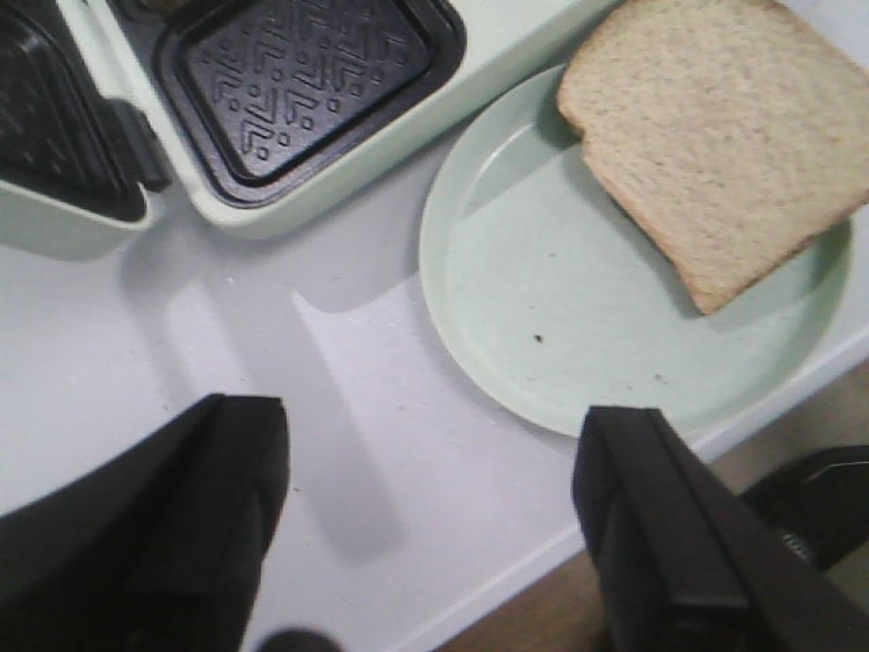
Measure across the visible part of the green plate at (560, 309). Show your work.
Real size ≈ 17.6 cm
Edges: (434, 184), (788, 377)
Size in the image = √((788 − 434)² + (377 − 184)²) = 403 px
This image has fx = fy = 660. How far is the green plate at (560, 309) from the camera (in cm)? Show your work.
Depth = focal length × real size / size in the image = 660 × 17.6 / 403 = 28.8 cm
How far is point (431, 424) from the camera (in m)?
0.32
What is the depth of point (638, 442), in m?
0.10
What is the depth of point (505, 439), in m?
0.31
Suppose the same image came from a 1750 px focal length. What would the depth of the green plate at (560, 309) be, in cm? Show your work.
Depth = focal length × real size / size in the image = 1750 × 17.6 / 403 = 76.4 cm
